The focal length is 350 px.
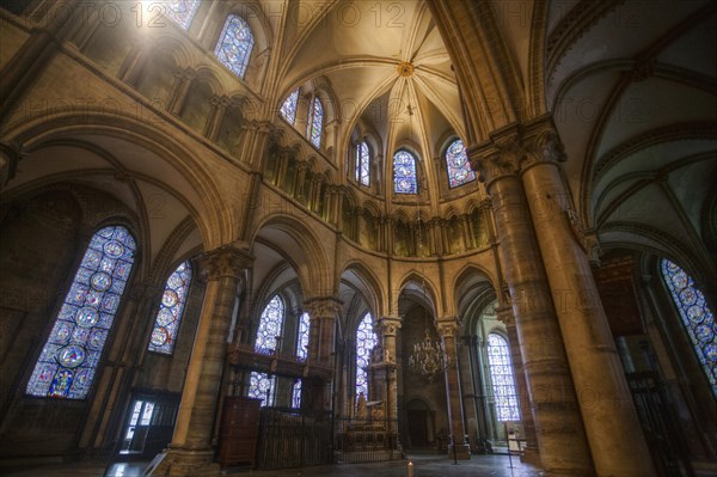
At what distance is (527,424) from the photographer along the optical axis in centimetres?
1170

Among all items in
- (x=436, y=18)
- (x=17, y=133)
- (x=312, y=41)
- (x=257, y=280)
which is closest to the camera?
(x=17, y=133)

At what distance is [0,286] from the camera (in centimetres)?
992

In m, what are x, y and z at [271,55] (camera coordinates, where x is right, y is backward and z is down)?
(-3.21, -13.04, -6.76)

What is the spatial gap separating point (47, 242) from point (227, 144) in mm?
6471

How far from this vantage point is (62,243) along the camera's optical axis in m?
11.5

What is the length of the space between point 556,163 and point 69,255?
14.1 metres

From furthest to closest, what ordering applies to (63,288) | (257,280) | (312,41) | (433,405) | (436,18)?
1. (433,405)
2. (257,280)
3. (312,41)
4. (63,288)
5. (436,18)

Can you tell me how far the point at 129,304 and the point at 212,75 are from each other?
8.32 meters

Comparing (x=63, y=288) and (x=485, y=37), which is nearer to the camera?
(x=485, y=37)

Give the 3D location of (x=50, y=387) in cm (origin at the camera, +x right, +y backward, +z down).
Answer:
(-917, -1051, 445)

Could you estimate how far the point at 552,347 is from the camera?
482cm

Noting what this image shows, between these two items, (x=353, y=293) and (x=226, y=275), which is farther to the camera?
(x=353, y=293)

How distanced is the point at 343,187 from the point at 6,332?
11858mm

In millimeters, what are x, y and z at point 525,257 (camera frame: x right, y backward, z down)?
(2592, -5480, 297)

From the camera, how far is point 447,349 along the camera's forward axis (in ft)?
48.4

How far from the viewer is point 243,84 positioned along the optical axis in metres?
12.0

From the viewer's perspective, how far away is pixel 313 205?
1408 cm

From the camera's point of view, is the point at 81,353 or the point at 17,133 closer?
the point at 17,133

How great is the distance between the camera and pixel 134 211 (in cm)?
1321

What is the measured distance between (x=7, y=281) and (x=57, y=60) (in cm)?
682

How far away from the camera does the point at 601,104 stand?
373 inches

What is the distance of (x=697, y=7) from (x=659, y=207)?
29.8 feet
